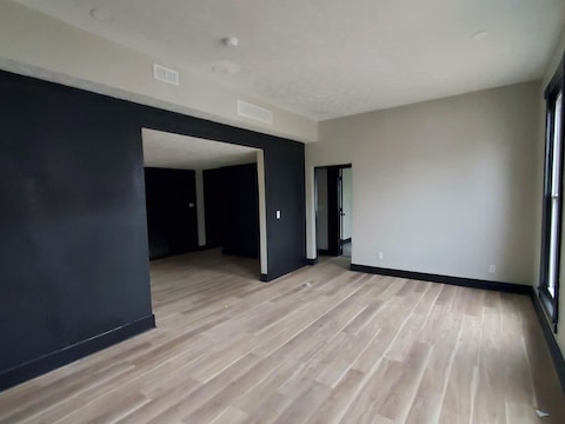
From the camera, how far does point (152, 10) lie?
2231mm

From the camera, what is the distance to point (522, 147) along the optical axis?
163 inches

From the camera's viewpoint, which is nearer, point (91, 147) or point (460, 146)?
point (91, 147)

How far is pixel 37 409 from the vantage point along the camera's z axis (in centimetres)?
207

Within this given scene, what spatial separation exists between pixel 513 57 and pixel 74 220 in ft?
15.8

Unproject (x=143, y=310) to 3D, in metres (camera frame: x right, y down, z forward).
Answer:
(-1.56, 1.10, 3.28)

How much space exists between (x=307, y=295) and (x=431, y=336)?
1.74m

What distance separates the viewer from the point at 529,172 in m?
4.13

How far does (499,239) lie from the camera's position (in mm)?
4356

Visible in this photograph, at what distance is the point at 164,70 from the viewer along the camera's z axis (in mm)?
3073

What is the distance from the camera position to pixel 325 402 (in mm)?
2110

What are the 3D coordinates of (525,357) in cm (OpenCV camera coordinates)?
(215, 129, 266)

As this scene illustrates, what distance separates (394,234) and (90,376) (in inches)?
181

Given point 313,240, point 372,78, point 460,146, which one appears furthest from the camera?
point 313,240

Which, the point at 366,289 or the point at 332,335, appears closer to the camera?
the point at 332,335

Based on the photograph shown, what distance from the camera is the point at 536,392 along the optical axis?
7.18 feet

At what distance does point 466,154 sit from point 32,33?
522 centimetres

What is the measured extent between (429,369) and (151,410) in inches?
86.1

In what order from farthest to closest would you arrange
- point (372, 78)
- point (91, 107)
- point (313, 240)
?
point (313, 240)
point (372, 78)
point (91, 107)

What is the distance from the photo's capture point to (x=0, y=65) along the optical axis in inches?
86.0

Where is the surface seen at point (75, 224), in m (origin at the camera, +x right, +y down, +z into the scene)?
(-1.91, 0.12, 2.71)

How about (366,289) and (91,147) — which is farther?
(366,289)

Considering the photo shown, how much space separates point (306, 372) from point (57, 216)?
2550mm
